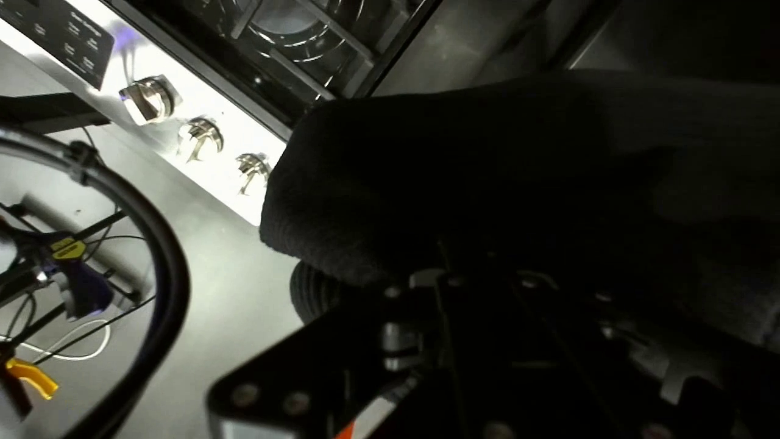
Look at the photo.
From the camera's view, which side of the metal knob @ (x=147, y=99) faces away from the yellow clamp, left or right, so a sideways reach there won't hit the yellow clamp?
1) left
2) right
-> 2
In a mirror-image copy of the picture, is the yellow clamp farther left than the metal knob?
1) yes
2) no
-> 2
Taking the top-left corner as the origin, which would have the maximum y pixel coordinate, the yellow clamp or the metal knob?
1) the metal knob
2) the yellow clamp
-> 2
